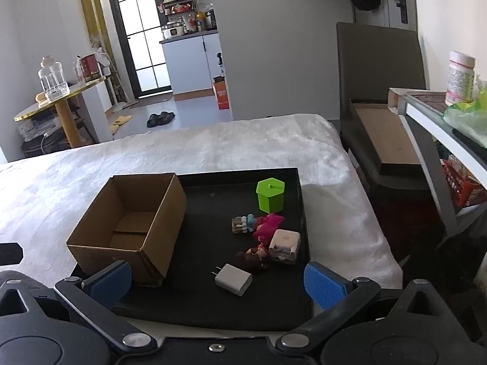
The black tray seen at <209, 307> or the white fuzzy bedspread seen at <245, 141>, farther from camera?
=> white fuzzy bedspread
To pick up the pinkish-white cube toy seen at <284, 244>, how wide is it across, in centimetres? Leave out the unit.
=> 4.4
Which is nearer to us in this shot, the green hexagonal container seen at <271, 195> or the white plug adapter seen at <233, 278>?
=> white plug adapter
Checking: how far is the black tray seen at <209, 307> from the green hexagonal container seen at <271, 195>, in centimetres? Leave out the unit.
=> 22.9
